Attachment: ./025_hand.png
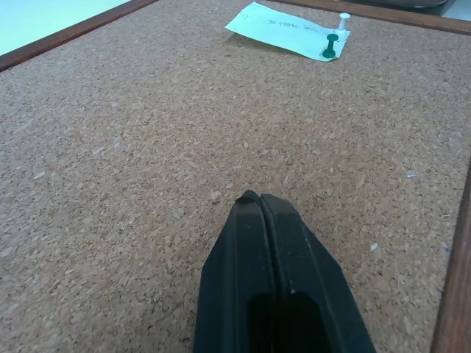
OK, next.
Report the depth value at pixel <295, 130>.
approximately 13.7 cm
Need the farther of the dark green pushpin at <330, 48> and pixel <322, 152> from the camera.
the dark green pushpin at <330, 48>
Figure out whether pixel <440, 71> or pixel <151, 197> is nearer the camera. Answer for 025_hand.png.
pixel <151, 197>
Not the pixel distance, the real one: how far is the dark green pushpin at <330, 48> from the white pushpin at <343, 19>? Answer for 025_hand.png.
approximately 3.8 cm
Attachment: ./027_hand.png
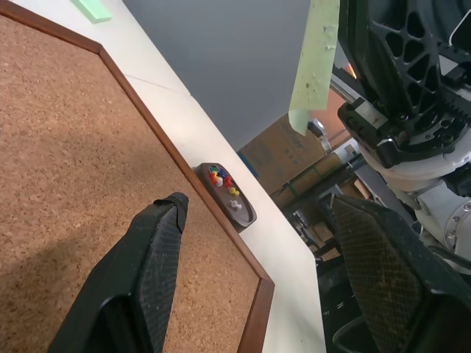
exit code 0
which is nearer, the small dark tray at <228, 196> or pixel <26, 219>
pixel <26, 219>
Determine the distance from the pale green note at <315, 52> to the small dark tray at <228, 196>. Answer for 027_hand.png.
approximately 24.9 cm
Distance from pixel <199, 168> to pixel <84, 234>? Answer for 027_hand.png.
approximately 19.9 cm
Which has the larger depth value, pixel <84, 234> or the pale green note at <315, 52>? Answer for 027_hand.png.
pixel <84, 234>
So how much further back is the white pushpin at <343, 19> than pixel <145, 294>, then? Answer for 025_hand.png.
approximately 10.7 cm
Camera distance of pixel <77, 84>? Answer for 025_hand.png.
approximately 17.3 cm
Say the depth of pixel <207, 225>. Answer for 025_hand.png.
approximately 10.5 cm
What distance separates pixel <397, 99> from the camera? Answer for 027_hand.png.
approximately 12.0 cm
